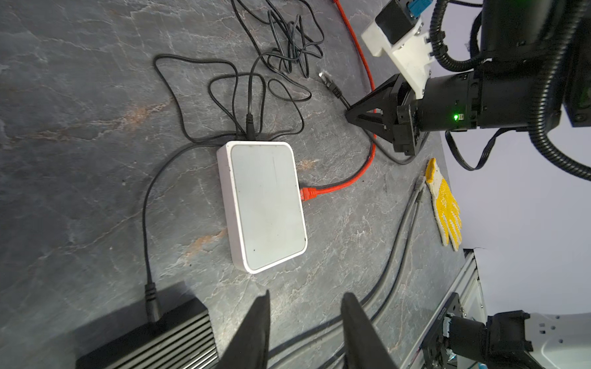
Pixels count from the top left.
* **sensor-to-pixel (x=60, y=217) distance (m):** 0.13
* **depth of the switch at (x=265, y=205) (m):** 0.20
* **pixel (x=180, y=150) observed depth (m):** 0.18
